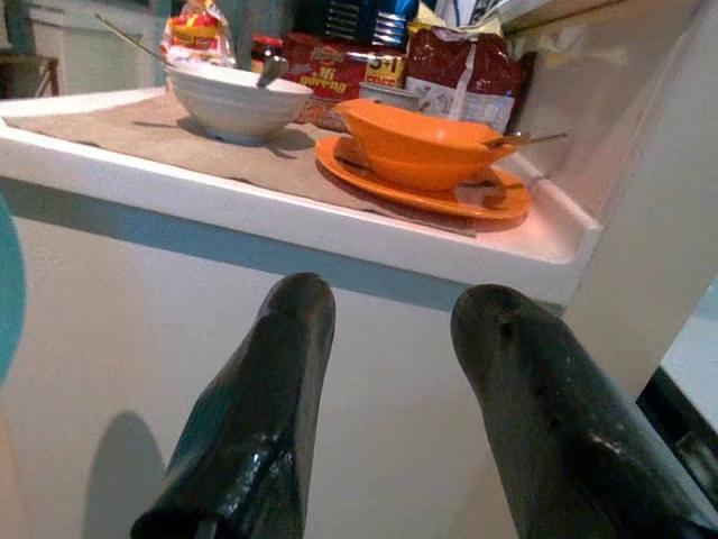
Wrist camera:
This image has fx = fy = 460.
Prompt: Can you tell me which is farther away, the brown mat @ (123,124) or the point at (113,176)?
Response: the brown mat @ (123,124)

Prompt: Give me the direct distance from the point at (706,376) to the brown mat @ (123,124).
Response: 0.581 meters

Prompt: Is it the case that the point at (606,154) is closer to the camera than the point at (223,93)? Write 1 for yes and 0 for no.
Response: 1

